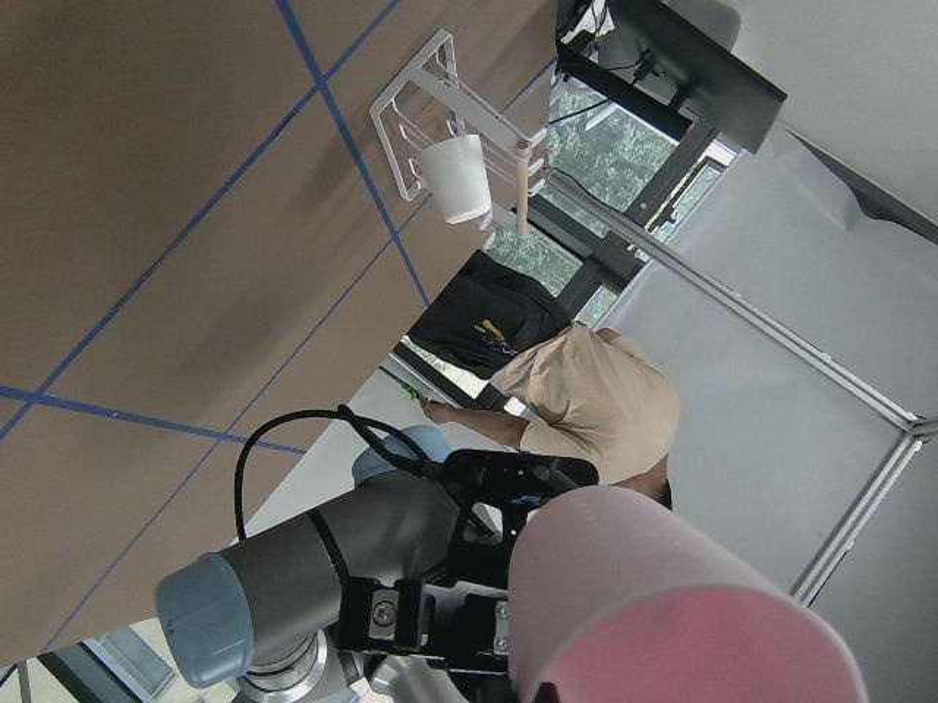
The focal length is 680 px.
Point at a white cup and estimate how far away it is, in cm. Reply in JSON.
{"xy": [450, 164], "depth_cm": 74.3}
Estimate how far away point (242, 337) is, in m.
0.858
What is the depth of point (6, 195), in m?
0.461
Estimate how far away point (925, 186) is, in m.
2.583
